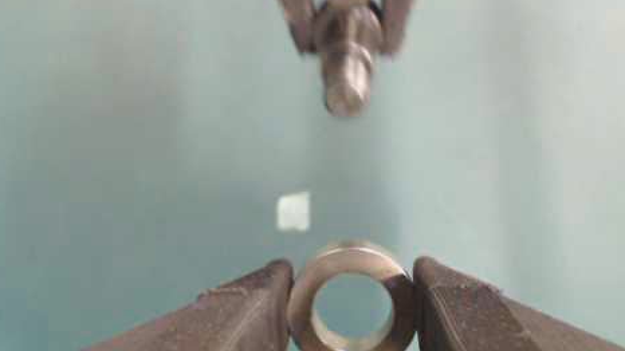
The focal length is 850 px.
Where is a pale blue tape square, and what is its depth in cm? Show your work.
Location: (294, 211)
Edge pixels: (275, 212), (310, 212)
Size in the image = 310 - 275 = 35 px
True size ≈ 1.2 cm
Distance = focal length · true size / size in the image = 850 · 1.2 / 35 = 29.1 cm
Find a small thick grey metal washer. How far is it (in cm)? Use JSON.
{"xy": [353, 307], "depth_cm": 29.0}
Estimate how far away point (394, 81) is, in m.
0.336
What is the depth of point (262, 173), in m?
0.311
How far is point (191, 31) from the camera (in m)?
0.341
